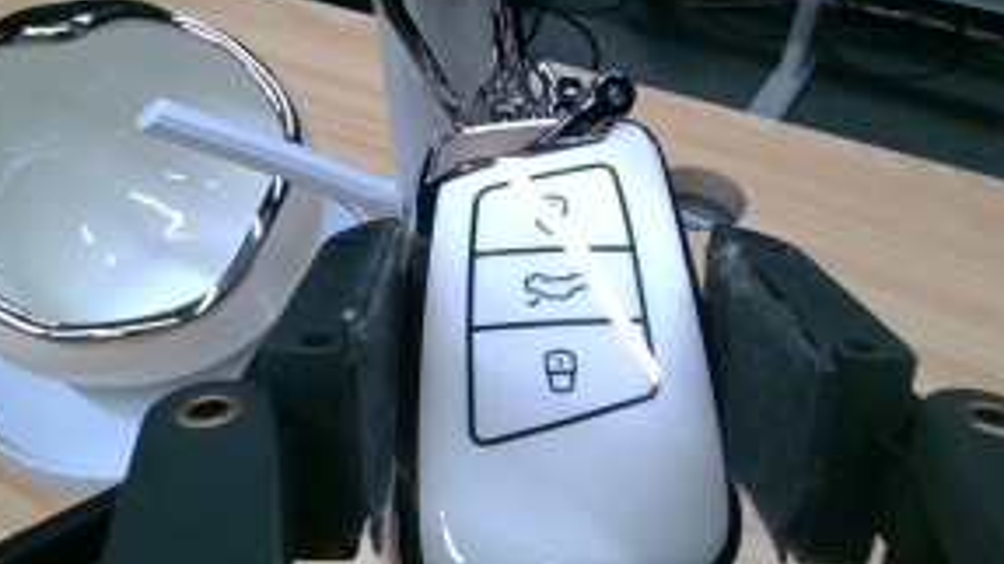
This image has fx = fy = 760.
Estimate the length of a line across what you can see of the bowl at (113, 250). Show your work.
Physical span ≈ 12.5 cm
Opposite edges: (60, 4), (150, 383)
Span in the image = √((150 − 60)² + (383 − 4)²) = 390 px
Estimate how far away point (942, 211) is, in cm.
36.4
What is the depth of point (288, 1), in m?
0.532
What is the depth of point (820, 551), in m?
0.077
